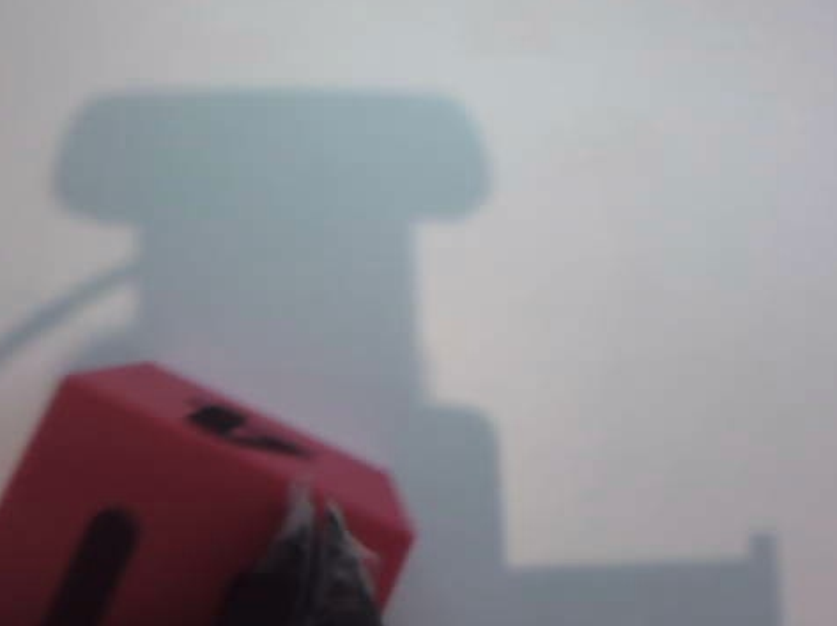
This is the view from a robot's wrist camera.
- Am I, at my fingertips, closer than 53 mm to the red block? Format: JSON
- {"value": true}
